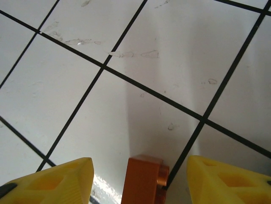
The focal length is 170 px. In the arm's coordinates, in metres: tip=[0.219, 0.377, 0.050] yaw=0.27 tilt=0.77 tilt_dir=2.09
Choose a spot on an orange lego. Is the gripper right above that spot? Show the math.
Orange lego: at (144, 180)
Going straight down, the gripper lands at: (142, 164)
Error right in the image ≈ 0.001 m
Error up in the image ≈ -0.009 m
Image right, in the arm's axes = (cos(yaw), sin(yaw)) = (cos(0.27), sin(0.27)) = (0.964, 0.267)
Image up, in the arm's axes = (-sin(yaw), cos(yaw)) = (-0.267, 0.964)
Move = error right × image right + error up × image up = 0.001 × (0.964, 0.267) + (-0.009) × (-0.267, 0.964) = (0.003, -0.008) m
Target = tip + move = (0.219, 0.377) + (0.003, -0.008) = (0.222, 0.369) m
Distance to move = √(0.003² + (-0.008)²) = 0.009 m
Lined up (within 0.02 m)? 0.009 < 0.02, so yes
